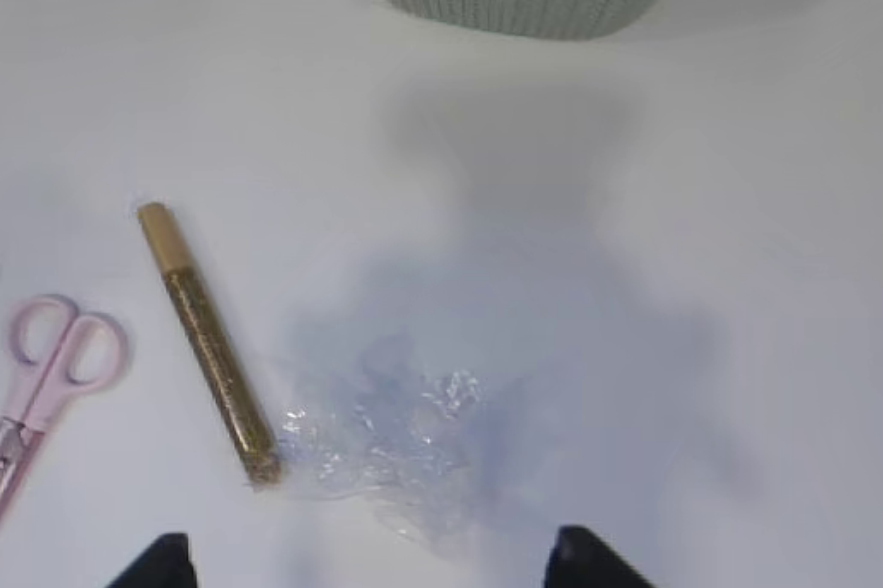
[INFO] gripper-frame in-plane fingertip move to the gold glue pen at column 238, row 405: 47 mm left; 77 mm down.
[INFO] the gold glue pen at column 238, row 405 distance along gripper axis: 204 mm.
